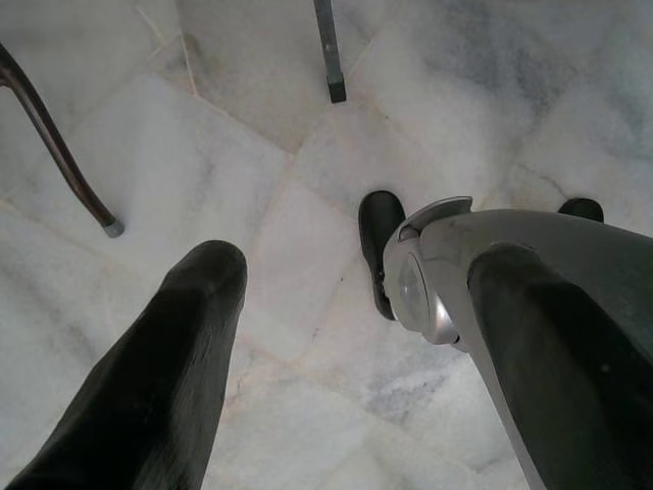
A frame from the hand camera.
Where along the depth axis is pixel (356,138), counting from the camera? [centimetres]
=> approximately 59.4 cm
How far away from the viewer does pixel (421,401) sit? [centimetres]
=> approximately 64.9 cm
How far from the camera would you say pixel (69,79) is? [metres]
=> approximately 0.583 m
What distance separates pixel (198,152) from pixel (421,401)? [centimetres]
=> approximately 51.3 cm
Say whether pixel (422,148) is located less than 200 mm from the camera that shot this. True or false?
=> false
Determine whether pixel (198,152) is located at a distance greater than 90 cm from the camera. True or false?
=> false
